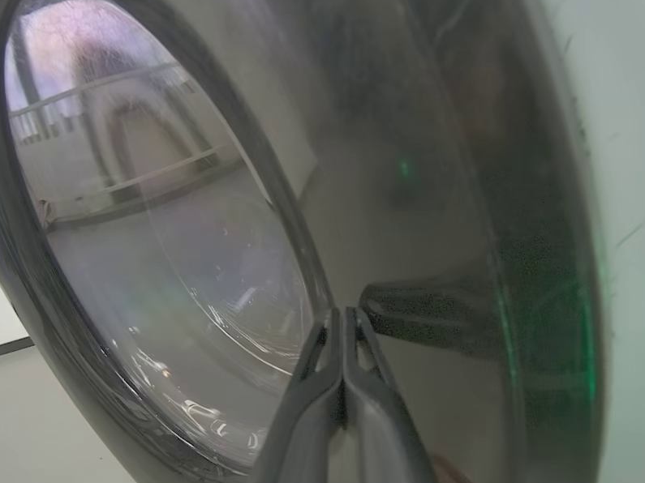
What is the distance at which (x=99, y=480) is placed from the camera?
2.479 ft

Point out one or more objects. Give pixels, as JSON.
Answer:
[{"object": "glass bowl", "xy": [152, 231]}]

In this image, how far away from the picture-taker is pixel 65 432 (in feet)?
2.952

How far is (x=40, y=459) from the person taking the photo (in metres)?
0.849

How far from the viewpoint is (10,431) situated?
37.48 inches
